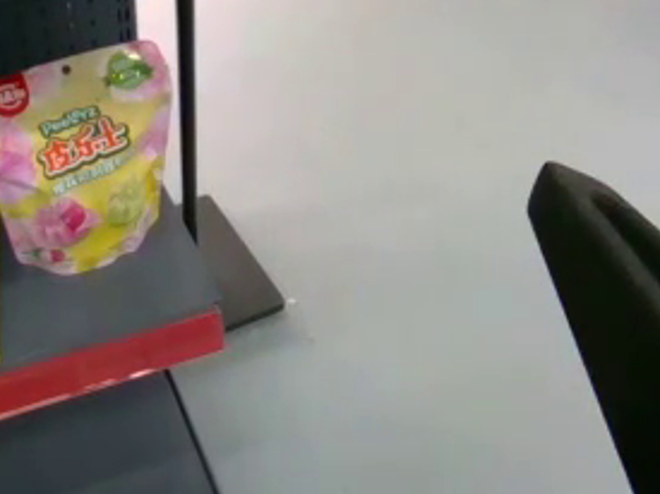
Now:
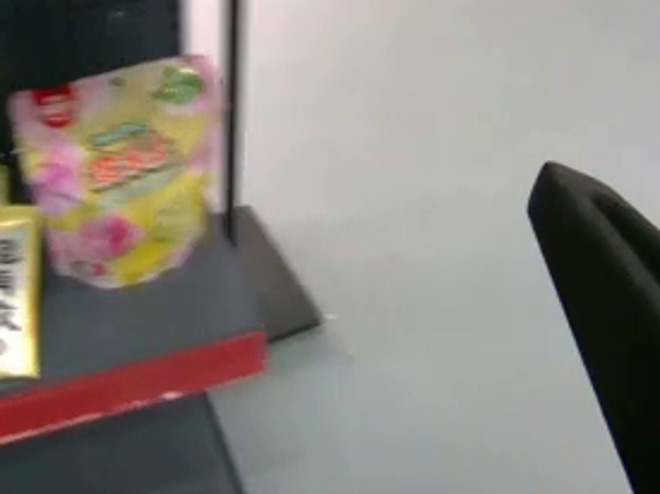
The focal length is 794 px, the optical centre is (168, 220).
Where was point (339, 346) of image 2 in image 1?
[300, 330]
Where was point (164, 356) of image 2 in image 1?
[123, 338]
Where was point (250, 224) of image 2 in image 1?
[211, 213]
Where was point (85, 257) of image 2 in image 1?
[42, 244]
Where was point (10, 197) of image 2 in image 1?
out of view
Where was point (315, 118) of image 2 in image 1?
[272, 108]
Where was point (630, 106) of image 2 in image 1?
[575, 88]
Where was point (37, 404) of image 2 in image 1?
out of view
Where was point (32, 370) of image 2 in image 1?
out of view
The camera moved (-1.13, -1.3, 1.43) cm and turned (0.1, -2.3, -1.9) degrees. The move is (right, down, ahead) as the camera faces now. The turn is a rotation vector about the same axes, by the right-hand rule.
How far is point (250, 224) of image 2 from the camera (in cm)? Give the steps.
In image 1: (211, 213)
Lens distortion: small
With the camera's turn undone = (211, 213) rotated by (-0.1, 2.3, 1.9) degrees = (243, 216)
Shift in y = 216 - 224 = -8 px, too small to triangulate
Estimated depth ~ 140.5 cm
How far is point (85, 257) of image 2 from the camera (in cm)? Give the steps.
In image 1: (42, 244)
Lens distortion: small
With the camera's turn undone = (42, 244) rotated by (-0.1, 2.3, 1.9) degrees = (74, 242)
Shift in y = 242 - 257 = -15 px
Pixels from centre = 242 - 220 = 22 px
Depth = (focal length * move down - pixels from centre * move ahead) / shift = (794 * (-1.3) - 22 * 1.43) / (-15) = (-1032.2 - 31.46) / (-15) = -1063.66 / (-15) = 70.9 cm
